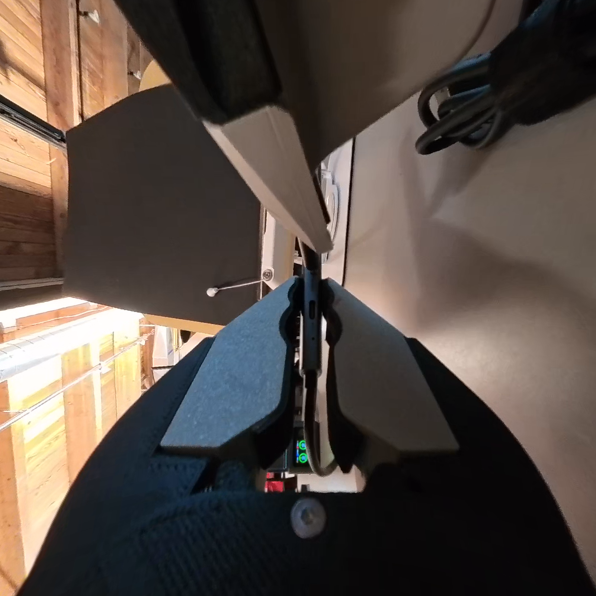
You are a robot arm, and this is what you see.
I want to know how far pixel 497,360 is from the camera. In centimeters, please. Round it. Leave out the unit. 11
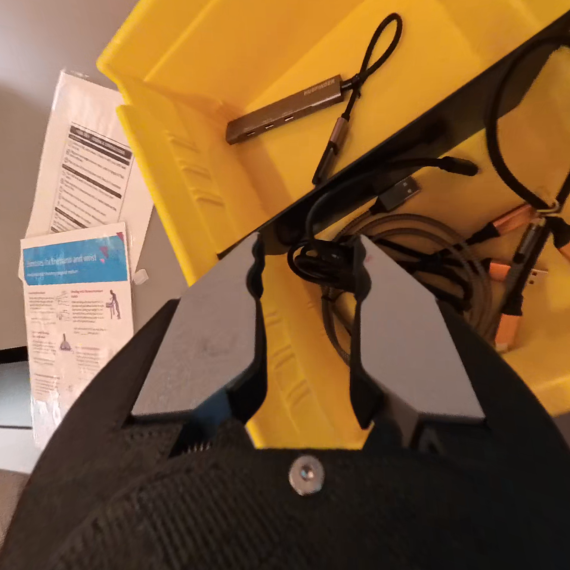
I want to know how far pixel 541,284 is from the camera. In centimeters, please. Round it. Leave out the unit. 17
